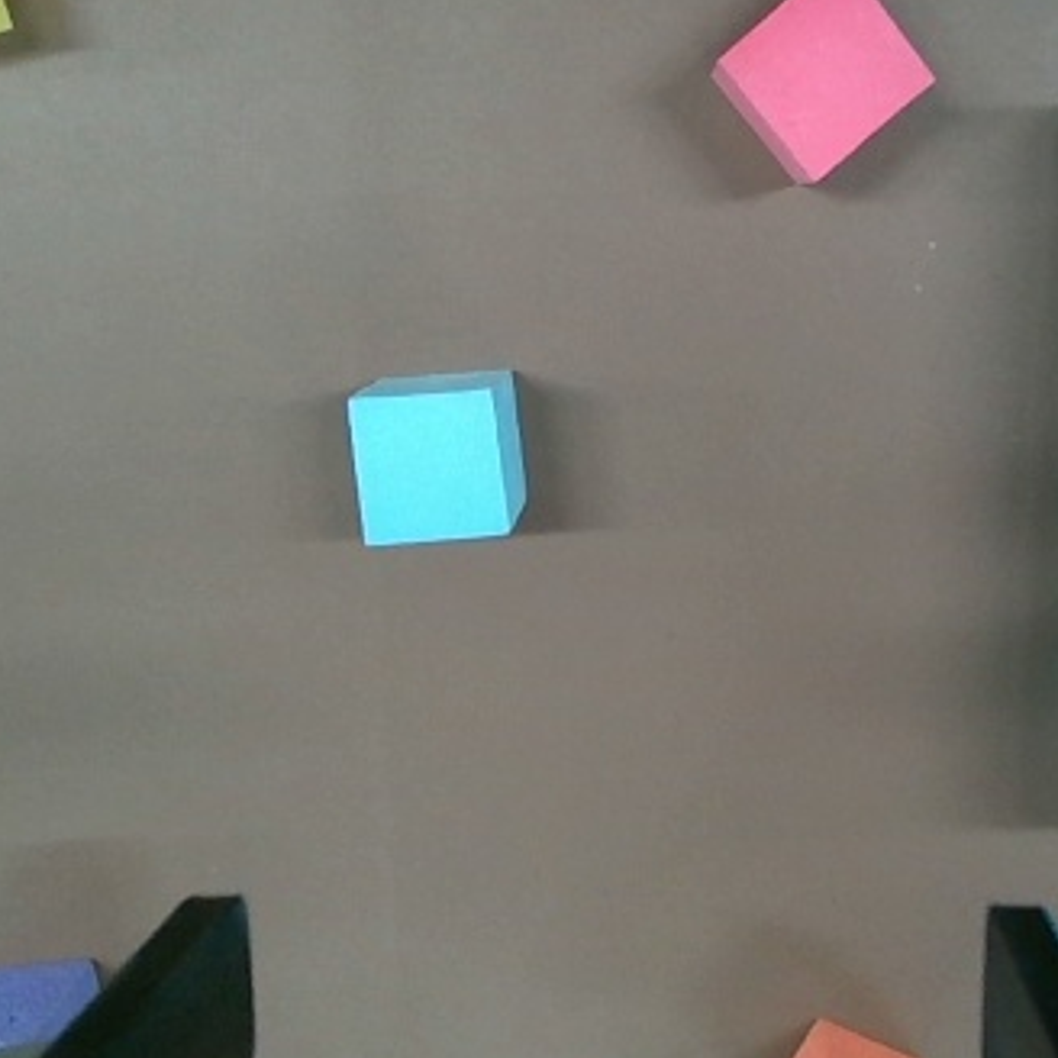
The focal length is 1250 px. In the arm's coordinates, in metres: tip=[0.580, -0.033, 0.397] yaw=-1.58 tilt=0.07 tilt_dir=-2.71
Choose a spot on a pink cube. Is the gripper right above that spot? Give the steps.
Pink cube: at (820, 72)
Spot straight below the gripper: (650, 453)
Offset right in the picture ≈ 0.069 m
Offset up in the picture ≈ 0.155 m
Picture right, in the arm's axes = (cos(yaw), sin(yaw)) = (cos(-1.58), sin(-1.58)) = (-0.009, -1.000)
Picture up, in the arm's axes = (-sin(yaw), cos(yaw)) = (1.000, -0.009)
Move = offset right × picture right + offset up × picture up = 0.069 × (-0.009, -1.000) + 0.155 × (1.000, -0.009) = (0.154, -0.070) m
Target = tip + move = (0.580, -0.033) + (0.154, -0.070) = (0.734, -0.103) m
Length of the move = √(0.154² + (-0.070)²) = 0.169 m
Lined up (within 0.02 m)? 0.169 ≥ 0.02, so no
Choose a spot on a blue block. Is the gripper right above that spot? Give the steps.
Blue block: at (433, 440)
Spot straight below the gripper: (650, 453)
Offset right in the picture ≈ -0.083 m
Offset up in the picture ≈ 0.017 m
Picture right, in the arm's axes = (cos(yaw), sin(yaw)) = (cos(-1.58), sin(-1.58)) = (-0.009, -1.000)
Picture up, in the arm's axes = (-sin(yaw), cos(yaw)) = (1.000, -0.009)
Move = offset right × picture right + offset up × picture up = -0.083 × (-0.009, -1.000) + 0.017 × (1.000, -0.009) = (0.018, 0.083) m
Target = tip + move = (0.580, -0.033) + (0.018, 0.083) = (0.598, 0.050) m
Length of the move = √(0.018² + 0.083²) = 0.085 m
Lined up (within 0.02 m)? 0.085 ≥ 0.02, so no
